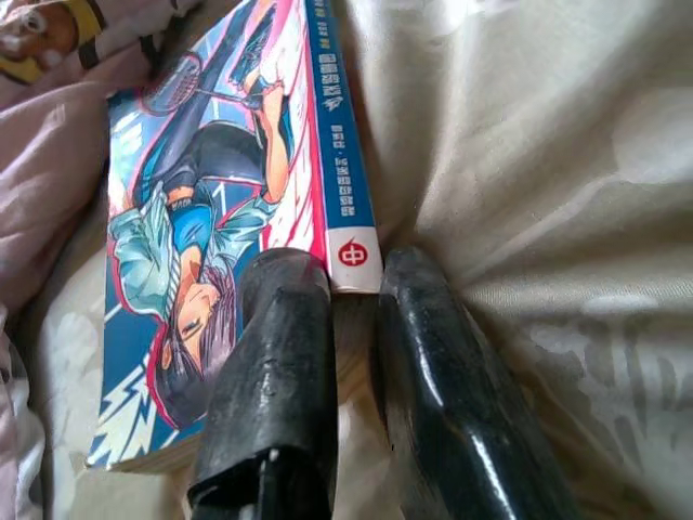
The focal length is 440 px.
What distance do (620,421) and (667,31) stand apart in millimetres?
72

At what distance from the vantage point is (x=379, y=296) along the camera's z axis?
9.2 cm

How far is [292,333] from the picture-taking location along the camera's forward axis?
6.2 cm

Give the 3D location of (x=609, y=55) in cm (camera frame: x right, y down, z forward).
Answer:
(5.4, -4.0, 8.5)

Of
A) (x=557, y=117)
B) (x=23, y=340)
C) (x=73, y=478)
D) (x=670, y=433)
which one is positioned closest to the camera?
(x=670, y=433)

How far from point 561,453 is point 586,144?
0.060 metres

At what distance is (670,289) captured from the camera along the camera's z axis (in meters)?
0.073

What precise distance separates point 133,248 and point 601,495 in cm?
19.8

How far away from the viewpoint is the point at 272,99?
0.164m

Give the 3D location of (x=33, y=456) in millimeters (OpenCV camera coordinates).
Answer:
(-140, 91, 197)

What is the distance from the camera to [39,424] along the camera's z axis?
0.209 meters

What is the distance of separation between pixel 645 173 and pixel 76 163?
28.2 centimetres

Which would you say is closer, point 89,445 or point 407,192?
point 407,192

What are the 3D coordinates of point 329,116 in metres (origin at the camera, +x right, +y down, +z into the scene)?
(-0.003, -0.043, 0.131)

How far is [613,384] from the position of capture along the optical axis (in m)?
0.076

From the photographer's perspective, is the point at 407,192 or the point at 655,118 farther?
the point at 407,192

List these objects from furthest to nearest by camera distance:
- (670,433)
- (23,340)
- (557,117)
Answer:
1. (23,340)
2. (557,117)
3. (670,433)

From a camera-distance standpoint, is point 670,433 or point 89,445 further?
point 89,445

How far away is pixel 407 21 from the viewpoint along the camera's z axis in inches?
5.21

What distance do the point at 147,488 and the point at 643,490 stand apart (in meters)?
0.146

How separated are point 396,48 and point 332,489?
12.1cm

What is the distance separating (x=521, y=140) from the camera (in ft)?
0.309

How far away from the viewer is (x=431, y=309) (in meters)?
0.076
